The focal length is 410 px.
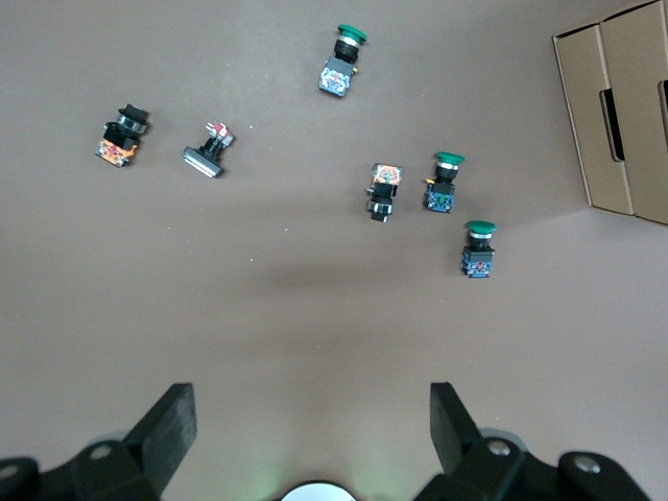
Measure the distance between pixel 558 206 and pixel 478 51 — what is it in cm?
24.8

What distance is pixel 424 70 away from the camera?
0.526 m

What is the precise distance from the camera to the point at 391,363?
2.123 ft

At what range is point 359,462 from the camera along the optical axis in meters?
0.700

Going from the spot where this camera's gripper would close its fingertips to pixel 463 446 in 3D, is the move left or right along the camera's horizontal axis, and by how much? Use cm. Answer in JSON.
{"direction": "right", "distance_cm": 4.7}

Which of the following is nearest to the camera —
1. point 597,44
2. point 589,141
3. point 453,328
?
point 597,44

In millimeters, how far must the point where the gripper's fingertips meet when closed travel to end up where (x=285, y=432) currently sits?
569

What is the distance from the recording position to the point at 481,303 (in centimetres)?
62.6

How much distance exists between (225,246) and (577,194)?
0.516 m

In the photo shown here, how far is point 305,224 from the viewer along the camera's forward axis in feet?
1.888

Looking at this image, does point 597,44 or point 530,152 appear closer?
point 597,44

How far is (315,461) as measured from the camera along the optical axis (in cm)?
69.4

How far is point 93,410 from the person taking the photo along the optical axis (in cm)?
64.2

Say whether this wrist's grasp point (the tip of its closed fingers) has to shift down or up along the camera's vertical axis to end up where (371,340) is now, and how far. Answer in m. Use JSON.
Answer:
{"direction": "down", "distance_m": 0.079}

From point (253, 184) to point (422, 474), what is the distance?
0.580 m

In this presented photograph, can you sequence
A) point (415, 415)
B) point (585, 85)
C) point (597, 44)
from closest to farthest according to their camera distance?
1. point (597, 44)
2. point (585, 85)
3. point (415, 415)

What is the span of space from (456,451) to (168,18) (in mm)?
566

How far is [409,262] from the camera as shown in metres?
0.600

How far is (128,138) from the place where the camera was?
0.508 m

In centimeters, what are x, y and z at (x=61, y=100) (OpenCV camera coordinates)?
(-35.3, -19.4, 51.1)

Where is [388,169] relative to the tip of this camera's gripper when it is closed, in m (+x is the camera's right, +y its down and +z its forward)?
(0.079, -0.169, 0.372)

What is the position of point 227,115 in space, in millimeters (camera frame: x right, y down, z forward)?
(-144, -180, 528)

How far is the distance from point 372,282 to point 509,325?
0.235 meters

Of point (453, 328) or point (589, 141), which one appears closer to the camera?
point (589, 141)

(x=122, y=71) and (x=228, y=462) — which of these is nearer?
(x=122, y=71)

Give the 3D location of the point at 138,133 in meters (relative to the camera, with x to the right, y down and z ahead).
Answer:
(-0.253, -0.152, 0.511)

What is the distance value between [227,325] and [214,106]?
0.313m
